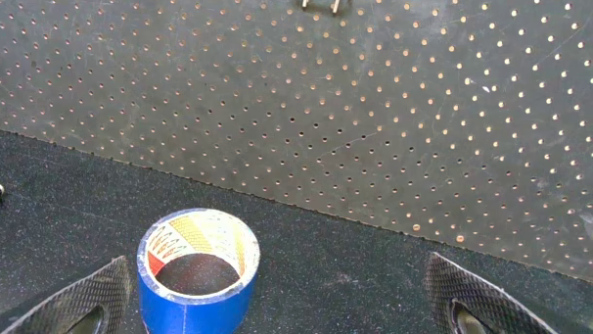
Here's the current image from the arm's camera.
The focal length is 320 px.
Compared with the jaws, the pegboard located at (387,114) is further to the right in the image.
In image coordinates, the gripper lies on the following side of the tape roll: right.
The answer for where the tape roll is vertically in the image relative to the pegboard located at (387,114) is down.
